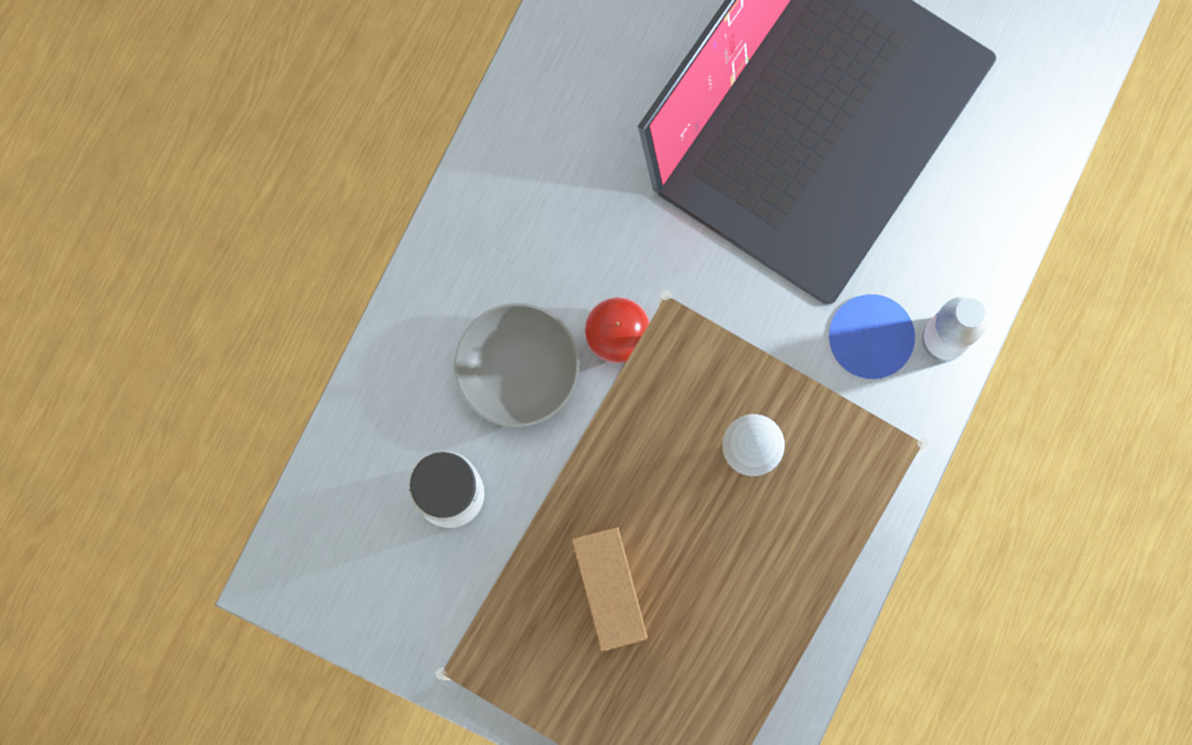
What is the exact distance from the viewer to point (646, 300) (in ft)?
7.280

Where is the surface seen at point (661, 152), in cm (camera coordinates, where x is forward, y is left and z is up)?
(213.2, -6.9, 23.2)

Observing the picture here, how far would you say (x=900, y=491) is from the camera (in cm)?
218.5

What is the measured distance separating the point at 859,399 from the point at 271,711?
117.2 centimetres

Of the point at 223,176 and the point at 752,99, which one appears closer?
the point at 752,99

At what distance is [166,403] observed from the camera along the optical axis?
3.033 meters

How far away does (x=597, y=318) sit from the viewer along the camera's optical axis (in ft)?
7.076

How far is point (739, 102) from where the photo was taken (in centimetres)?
224.1

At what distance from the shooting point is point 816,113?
2239 mm

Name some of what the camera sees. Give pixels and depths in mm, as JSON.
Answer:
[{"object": "bottle", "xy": [954, 329], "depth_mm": 2082}, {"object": "ball", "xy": [752, 445], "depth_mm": 1838}]

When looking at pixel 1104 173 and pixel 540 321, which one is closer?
pixel 540 321

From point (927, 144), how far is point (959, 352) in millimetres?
246

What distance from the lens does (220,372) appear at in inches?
119.67

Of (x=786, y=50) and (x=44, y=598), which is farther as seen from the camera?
(x=44, y=598)

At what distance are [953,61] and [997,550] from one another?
98.3 centimetres

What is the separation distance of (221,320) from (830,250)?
1.174 m

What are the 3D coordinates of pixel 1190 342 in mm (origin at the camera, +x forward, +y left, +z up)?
(3042, -893, 45)

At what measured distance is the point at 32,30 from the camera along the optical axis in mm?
3124
